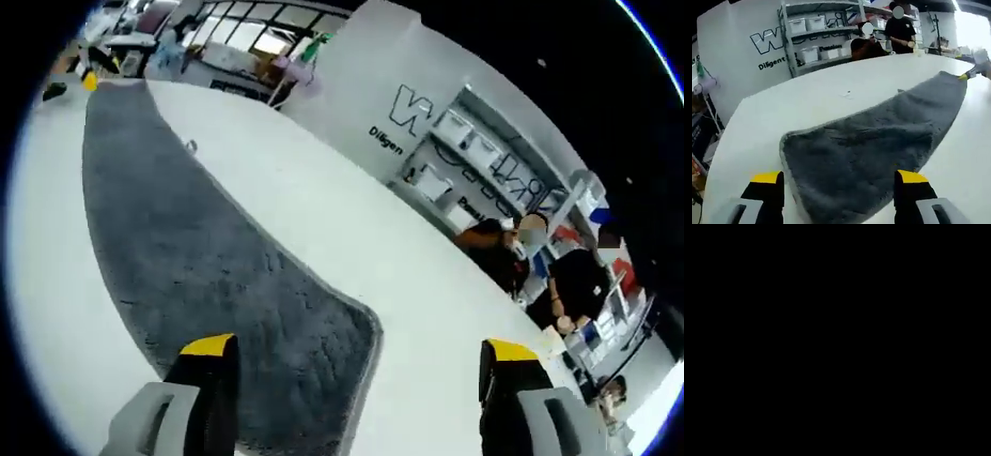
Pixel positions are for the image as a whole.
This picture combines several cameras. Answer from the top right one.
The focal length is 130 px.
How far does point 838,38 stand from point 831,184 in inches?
119.28

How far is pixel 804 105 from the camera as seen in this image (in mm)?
393

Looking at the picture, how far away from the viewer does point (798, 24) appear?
1.568 meters

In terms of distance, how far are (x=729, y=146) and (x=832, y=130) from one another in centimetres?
30.4

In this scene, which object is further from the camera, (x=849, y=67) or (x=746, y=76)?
(x=746, y=76)

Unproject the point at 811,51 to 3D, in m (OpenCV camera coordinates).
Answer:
(-0.505, -1.039, 1.983)

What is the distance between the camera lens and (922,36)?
3744mm

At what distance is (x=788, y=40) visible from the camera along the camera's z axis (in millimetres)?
1573

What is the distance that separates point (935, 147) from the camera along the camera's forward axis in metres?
0.159

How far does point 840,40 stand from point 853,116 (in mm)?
2899

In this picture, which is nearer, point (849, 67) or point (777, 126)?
point (777, 126)

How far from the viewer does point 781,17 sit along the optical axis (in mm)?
1743

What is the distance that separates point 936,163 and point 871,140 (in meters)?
0.115

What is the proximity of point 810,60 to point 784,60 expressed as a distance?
1.898 feet

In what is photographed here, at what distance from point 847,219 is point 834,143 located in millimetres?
124

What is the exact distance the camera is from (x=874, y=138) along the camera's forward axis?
0.199m

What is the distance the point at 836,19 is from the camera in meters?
2.399

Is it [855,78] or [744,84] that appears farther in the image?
[744,84]

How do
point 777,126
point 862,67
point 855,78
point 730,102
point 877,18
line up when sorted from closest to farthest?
point 777,126
point 855,78
point 862,67
point 730,102
point 877,18

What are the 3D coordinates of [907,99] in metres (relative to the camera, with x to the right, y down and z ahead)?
(0.173, -0.034, 0.306)

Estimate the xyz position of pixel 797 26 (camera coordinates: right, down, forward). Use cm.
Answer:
(-66.1, -132.2, 157.4)

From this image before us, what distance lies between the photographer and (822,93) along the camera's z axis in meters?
0.460

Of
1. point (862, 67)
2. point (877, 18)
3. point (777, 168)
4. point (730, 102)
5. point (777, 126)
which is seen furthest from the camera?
point (877, 18)
